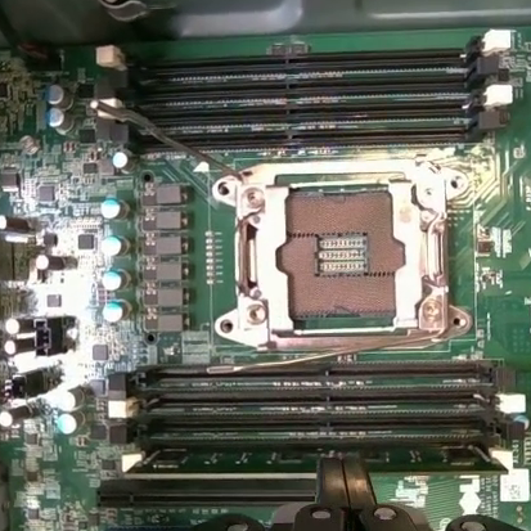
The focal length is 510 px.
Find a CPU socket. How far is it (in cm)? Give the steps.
Position in the image: (340, 243)
Endpoints: (235, 256), (445, 252)
Span in pixels = √((445 - 235)² + (256 - 252)²) = 210 px
Real span ≈ 8.4 cm
Distance from the camera = focal length · real span / span in pixels = 510 · 8.4 / 210 = 20.4 cm
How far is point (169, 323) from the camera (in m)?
0.205
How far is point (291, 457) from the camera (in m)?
0.195
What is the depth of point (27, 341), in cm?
21.0
